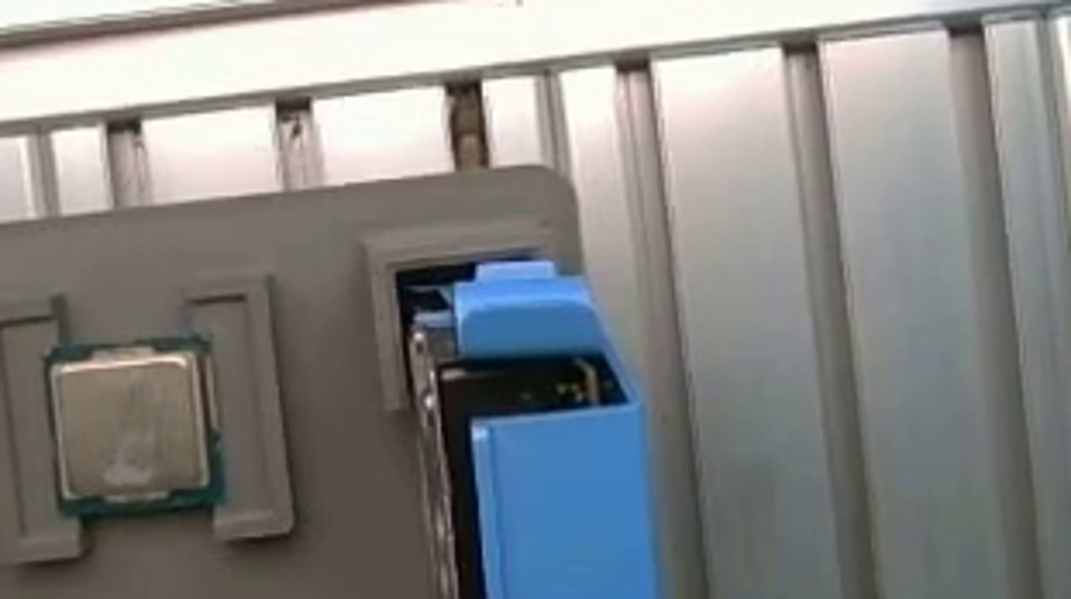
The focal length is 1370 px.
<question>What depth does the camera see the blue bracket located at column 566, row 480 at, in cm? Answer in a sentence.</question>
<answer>The blue bracket located at column 566, row 480 sits 16.1 cm from the camera.</answer>
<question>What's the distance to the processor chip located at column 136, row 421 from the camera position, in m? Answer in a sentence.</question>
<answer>Seen from the camera, the processor chip located at column 136, row 421 lies at a depth of 0.299 m.</answer>
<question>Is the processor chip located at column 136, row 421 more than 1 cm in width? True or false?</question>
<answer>true</answer>
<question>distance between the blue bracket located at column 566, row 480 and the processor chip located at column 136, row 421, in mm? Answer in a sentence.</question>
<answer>A straight line from the blue bracket located at column 566, row 480 to the processor chip located at column 136, row 421 would be 162 mm long.</answer>
